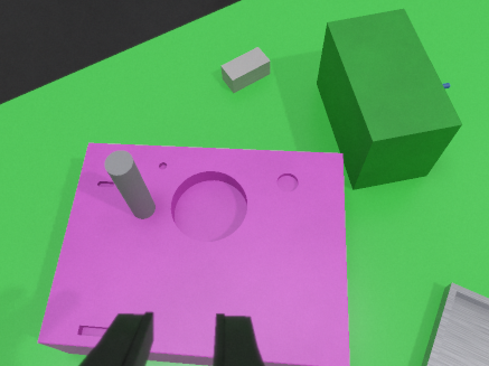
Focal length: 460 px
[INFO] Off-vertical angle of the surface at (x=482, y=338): 90 degrees
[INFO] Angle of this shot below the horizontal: 63 degrees
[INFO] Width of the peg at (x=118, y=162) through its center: 1.7 cm
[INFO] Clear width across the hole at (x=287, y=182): 1.5 cm
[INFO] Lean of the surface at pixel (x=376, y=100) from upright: 90 degrees
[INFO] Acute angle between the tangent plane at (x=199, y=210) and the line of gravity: 90 degrees
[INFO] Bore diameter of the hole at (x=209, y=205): 5.4 cm
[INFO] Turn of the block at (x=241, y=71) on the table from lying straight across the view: 32 degrees
